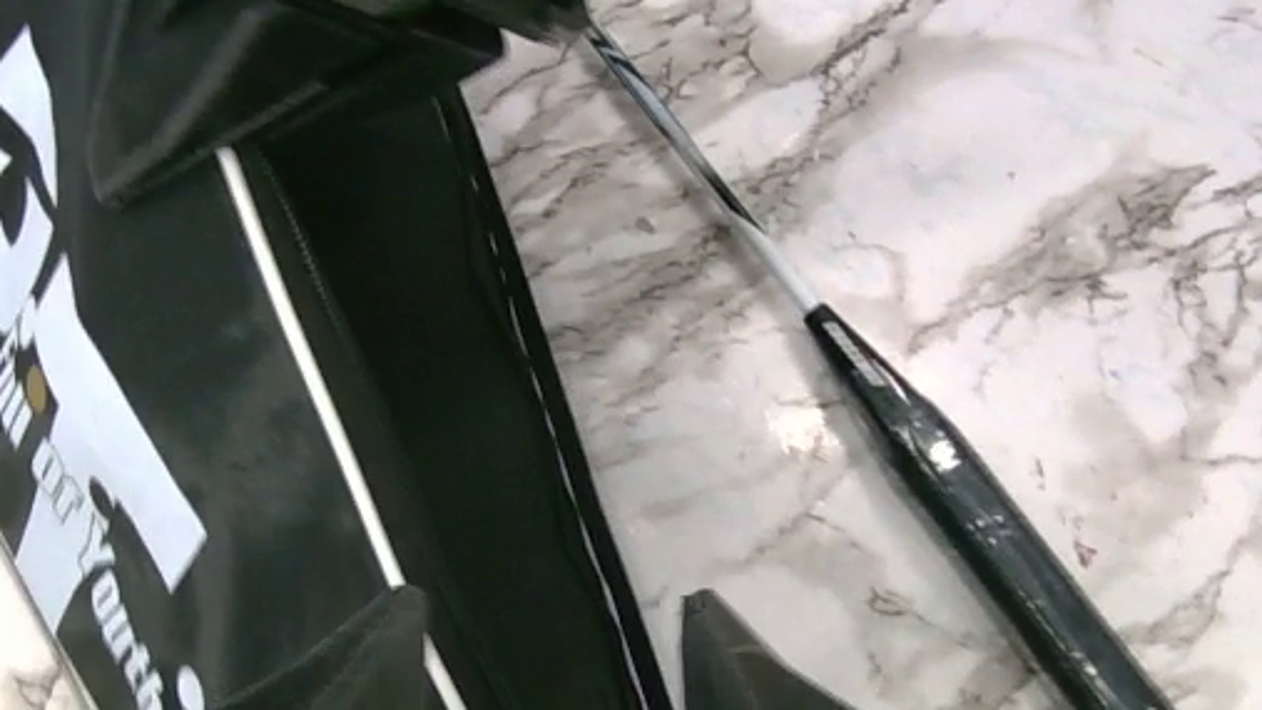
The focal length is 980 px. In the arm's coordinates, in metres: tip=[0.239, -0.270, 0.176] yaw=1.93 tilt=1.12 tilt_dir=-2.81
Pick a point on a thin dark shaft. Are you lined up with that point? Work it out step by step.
Thin dark shaft: pixel (1029, 586)
Going straight down, the gripper lands at: (553, 673)
Gap right in the image ≈ 0.144 m
Gap up in the image ≈ 0.024 m
Image right, in the arm's axes = (cos(yaw), sin(yaw)) = (cos(1.93), sin(1.93)) = (-0.352, 0.936)
Image up, in the arm's axes = (-sin(yaw), cos(yaw)) = (-0.936, -0.352)
Move = gap right × image right + gap up × image up = 0.144 × (-0.352, 0.936) + 0.024 × (-0.936, -0.352) = (-0.073, 0.126) m
Target = tip + move = (0.239, -0.270) + (-0.073, 0.126) = (0.166, -0.144) m
Length of the move = √((-0.073)² + 0.126²) = 0.146 m
Lined up (within 0.02 m)? 0.146 ≥ 0.02, so no
